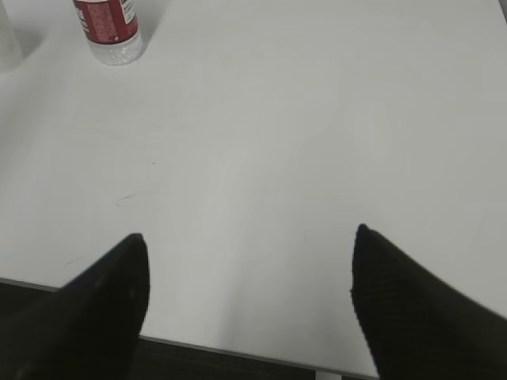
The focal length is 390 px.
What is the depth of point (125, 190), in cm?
38.9
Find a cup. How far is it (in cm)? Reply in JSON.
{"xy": [5, 44], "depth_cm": 46.3}
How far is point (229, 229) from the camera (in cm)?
36.8
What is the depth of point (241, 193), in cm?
39.2
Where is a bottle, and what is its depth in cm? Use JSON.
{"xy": [108, 28], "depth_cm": 45.5}
